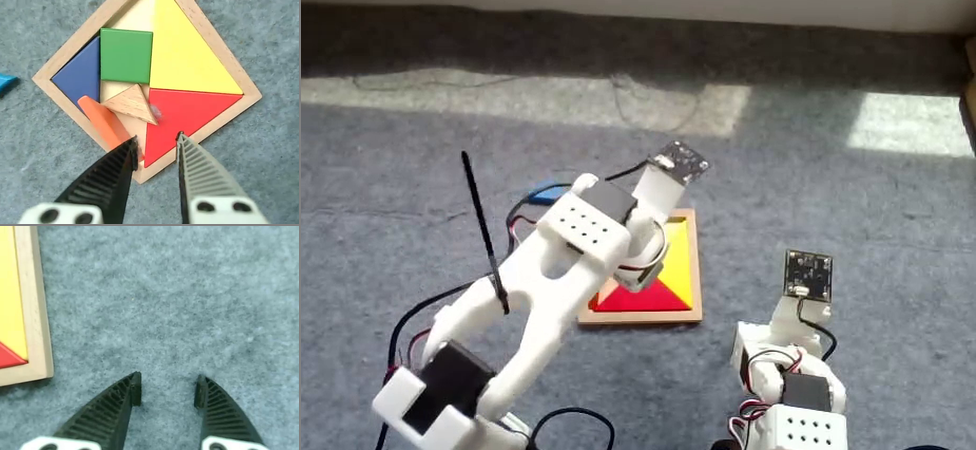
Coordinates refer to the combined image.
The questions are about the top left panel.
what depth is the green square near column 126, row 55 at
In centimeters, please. Its depth is about 14.7 cm.
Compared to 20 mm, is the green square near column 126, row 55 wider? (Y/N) Y
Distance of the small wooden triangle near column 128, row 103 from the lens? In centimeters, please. It's roughly 15.7 cm from the lens.
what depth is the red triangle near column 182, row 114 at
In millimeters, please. About 160 mm from the camera.
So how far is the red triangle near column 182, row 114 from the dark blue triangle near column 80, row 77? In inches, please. I'd say 3.2 in.
